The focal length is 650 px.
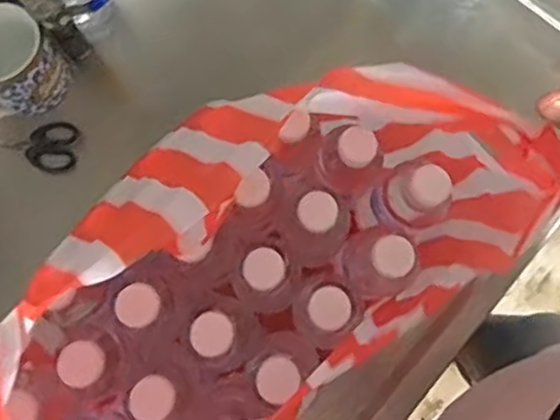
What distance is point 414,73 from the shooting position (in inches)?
16.83

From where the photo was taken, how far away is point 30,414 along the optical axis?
497 mm

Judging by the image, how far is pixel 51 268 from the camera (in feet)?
1.642

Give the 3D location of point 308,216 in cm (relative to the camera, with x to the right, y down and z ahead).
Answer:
(2.4, 0.2, 51.9)

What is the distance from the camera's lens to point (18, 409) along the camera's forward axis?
1.619 feet

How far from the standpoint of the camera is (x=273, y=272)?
50.9cm

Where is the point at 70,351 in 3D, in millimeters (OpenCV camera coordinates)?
(-149, 98, 501)

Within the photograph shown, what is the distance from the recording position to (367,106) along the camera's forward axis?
43.7 centimetres

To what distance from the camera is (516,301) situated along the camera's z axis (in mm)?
1535

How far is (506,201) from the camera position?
0.548 m

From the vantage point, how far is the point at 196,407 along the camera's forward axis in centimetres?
57.8

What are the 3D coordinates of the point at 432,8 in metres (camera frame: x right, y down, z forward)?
(0.187, -0.248, 0.762)
